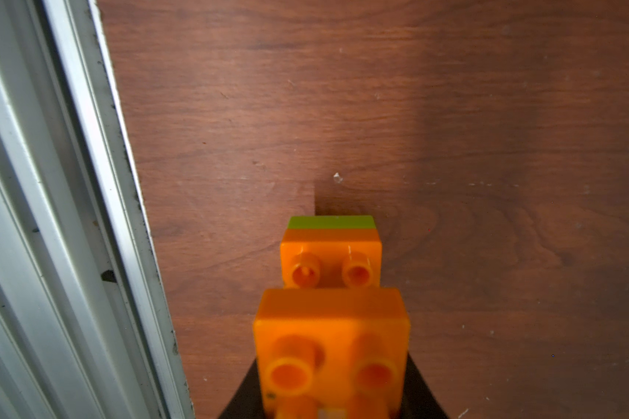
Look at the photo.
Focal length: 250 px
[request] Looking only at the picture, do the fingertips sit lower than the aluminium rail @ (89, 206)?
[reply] Yes.
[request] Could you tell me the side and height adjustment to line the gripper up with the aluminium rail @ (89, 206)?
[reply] Shift 0.121 meters to the left and 0.029 meters up.
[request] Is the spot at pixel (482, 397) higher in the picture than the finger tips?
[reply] No.
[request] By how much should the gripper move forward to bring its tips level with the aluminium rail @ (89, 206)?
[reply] About 0.041 meters.
